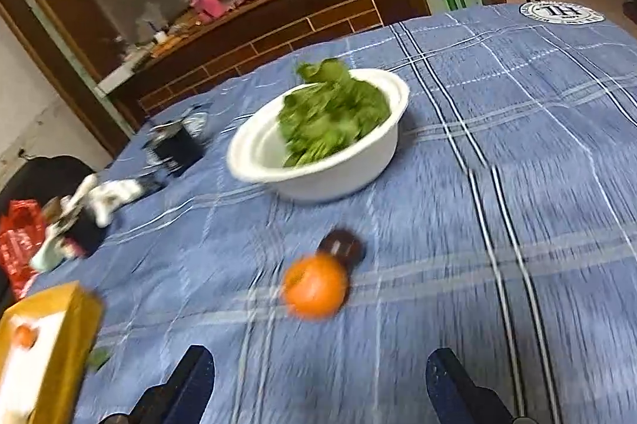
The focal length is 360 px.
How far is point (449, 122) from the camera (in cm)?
27.7
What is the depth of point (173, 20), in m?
1.114
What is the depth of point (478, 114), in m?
0.269
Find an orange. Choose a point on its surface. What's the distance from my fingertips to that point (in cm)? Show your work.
Where the fingertips would meet: at (320, 355), depth ≈ 12.9 cm
Orange: at (315, 284), depth ≈ 19.9 cm
Forward = object depth - fingertip depth = 19.9 - 12.9 = 7.0 cm
Right of the fingertips ≈ -0.2 cm
Down from the fingertips ≈ -2.1 cm
Straight-line distance = sqrt(forward^2 + right^2 + down^2) = sqrt(7.0^2 + (-0.2)^2 + (-2.1)^2) = 7.3 cm
